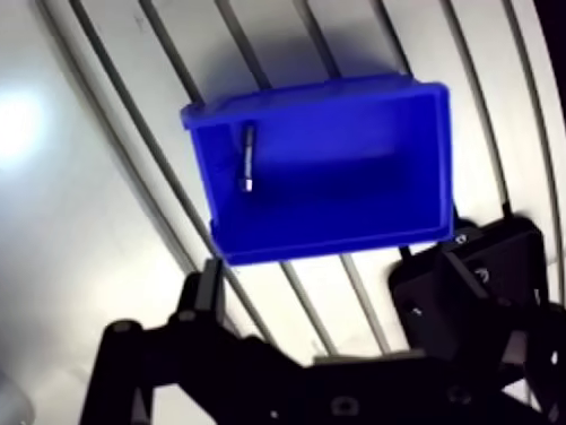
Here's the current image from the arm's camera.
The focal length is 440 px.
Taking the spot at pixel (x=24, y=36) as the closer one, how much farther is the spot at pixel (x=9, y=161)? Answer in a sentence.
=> Behind the spot at pixel (x=24, y=36), at a greater camera distance, sits the spot at pixel (x=9, y=161), by 46 mm.
